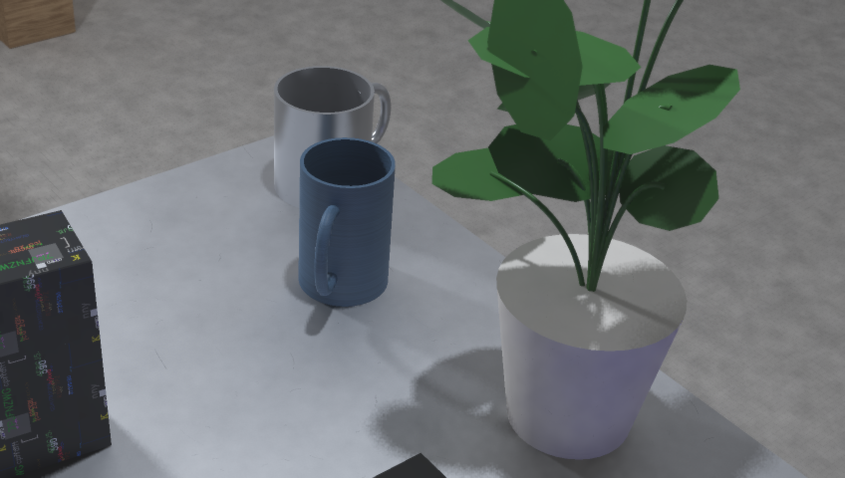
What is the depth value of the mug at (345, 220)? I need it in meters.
That's 0.970 m.
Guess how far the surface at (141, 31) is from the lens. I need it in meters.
Close to 3.302 m.
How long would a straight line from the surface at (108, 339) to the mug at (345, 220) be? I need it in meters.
Roughly 0.204 m in a straight line.
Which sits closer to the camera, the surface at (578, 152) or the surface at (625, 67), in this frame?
The surface at (625, 67).
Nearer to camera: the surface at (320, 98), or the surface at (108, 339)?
It's the surface at (108, 339).
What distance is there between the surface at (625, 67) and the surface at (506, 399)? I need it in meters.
Around 0.316 m.
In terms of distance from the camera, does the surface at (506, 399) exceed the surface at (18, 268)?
yep
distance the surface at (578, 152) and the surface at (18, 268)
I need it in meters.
Roughly 0.364 m in a straight line.
